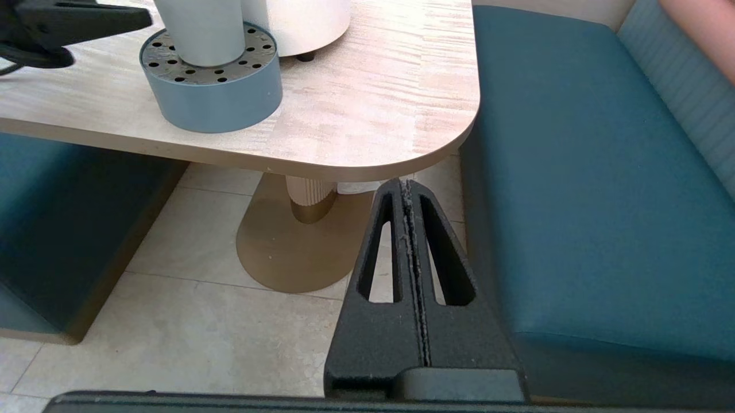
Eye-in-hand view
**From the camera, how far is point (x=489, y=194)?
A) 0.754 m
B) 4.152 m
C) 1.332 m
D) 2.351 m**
A

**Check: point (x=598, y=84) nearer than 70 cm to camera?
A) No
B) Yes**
A

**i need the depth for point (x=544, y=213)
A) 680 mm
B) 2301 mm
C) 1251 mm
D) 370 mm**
A

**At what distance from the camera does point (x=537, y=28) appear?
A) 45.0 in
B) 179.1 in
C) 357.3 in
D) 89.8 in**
A

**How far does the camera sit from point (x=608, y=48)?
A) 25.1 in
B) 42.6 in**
B

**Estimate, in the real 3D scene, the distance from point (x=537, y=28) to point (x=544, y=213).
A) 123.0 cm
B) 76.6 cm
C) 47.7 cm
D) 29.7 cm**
B

